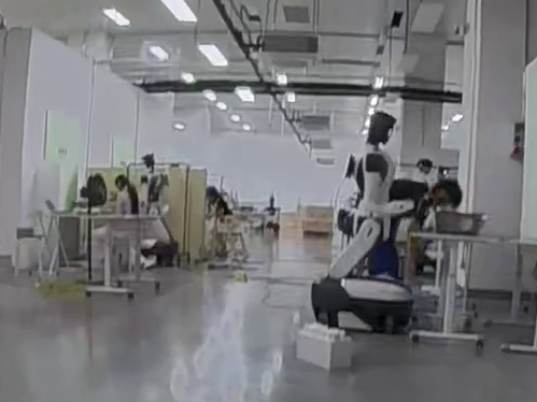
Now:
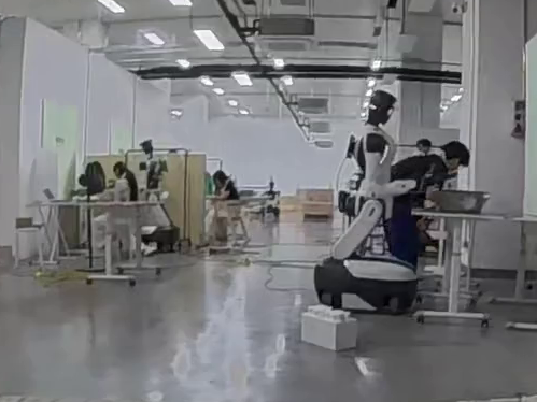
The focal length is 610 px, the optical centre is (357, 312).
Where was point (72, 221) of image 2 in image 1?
[73, 233]
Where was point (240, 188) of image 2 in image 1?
[237, 204]
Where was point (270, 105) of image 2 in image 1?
[273, 121]
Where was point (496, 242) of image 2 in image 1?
[493, 263]
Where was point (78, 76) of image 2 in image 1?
[81, 88]
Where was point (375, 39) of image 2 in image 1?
[377, 57]
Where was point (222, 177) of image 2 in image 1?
[214, 193]
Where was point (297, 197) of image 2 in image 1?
[297, 213]
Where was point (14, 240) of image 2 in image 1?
[14, 249]
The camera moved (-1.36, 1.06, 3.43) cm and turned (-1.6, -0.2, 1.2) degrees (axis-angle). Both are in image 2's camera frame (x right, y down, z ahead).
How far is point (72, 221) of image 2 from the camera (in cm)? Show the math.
In image 1: (73, 233)
Lens distortion: too large to triangulate
Estimated depth: about 641.2 cm
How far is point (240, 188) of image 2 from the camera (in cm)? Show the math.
In image 1: (237, 204)
Lens distortion: small
With the camera's turn undone = (237, 204) rotated by (1.6, 0.2, -1.2) degrees = (236, 189)
Disparity in x = 236 - 240 = -4 px, too small to triangulate
Estimated depth: about 695.6 cm
